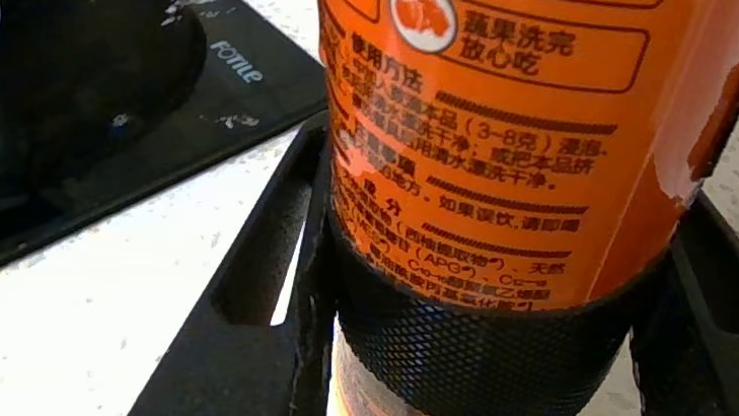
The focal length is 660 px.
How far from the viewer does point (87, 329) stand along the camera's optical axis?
180 mm

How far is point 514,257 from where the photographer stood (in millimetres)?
66

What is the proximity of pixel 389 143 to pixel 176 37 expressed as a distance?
0.227m

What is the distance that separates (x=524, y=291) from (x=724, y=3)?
0.035m

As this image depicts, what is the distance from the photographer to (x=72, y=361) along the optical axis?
0.569 ft

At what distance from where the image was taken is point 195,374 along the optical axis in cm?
7.0

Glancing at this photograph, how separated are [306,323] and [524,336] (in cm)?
2.6

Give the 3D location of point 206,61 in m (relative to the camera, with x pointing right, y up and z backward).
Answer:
(-0.063, 0.057, -0.255)

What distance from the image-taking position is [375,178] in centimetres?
6.9

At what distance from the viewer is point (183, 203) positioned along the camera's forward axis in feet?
0.688

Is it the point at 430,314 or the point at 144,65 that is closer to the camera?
the point at 430,314

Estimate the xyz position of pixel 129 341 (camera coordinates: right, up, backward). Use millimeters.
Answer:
(-62, -34, -177)

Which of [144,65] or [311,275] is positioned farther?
[144,65]

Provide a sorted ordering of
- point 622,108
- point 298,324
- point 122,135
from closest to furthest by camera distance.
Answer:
point 622,108, point 298,324, point 122,135

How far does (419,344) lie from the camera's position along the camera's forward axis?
0.264 ft

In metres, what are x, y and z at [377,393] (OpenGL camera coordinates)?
(0.001, -0.026, -0.095)

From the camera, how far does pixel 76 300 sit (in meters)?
0.186

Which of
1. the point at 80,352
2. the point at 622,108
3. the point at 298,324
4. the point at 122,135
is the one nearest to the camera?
the point at 622,108

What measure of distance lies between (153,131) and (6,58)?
0.257ft

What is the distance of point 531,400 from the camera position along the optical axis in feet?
0.276

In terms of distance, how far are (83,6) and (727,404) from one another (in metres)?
0.292

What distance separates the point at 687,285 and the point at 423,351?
32mm

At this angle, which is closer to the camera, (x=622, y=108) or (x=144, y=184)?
(x=622, y=108)
